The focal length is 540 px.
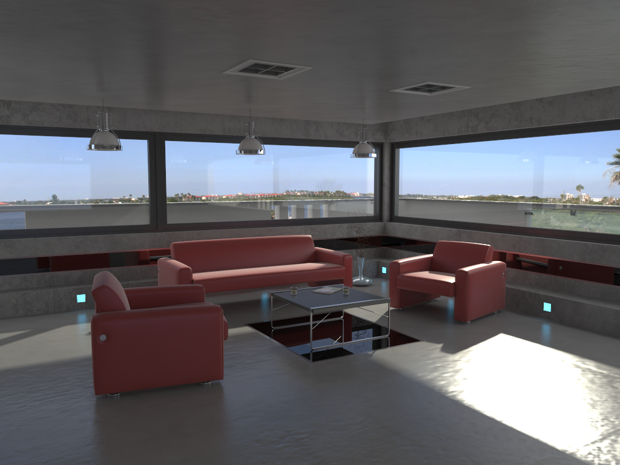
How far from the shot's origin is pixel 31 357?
527cm

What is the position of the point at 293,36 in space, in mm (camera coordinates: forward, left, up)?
(3437, 107, 1254)

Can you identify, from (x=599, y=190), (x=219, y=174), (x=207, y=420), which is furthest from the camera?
(x=219, y=174)

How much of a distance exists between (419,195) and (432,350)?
455 centimetres

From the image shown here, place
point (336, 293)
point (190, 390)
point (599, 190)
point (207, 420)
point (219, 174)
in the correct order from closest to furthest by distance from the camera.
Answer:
1. point (207, 420)
2. point (190, 390)
3. point (336, 293)
4. point (599, 190)
5. point (219, 174)

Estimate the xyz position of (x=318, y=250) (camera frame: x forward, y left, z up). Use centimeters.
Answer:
(839, -13, -29)

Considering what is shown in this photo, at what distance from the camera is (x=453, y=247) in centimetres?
744

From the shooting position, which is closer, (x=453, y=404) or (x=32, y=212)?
(x=453, y=404)

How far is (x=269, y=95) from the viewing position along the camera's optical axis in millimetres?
5749

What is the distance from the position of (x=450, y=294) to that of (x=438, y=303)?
120cm

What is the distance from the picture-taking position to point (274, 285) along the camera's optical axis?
7180mm

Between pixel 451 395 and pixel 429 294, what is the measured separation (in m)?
3.37

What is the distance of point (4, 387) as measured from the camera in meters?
4.49

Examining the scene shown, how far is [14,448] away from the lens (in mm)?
3467

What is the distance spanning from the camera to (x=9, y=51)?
3817 millimetres

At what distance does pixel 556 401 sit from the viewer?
421cm

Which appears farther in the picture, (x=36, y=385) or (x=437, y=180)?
(x=437, y=180)

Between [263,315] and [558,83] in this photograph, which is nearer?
[558,83]

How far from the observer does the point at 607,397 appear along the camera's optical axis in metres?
4.29

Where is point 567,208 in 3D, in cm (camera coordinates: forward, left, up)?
(708, -340, 32)

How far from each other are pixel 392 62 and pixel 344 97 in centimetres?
178

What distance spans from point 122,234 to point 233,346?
3.16 meters

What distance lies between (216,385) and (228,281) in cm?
240
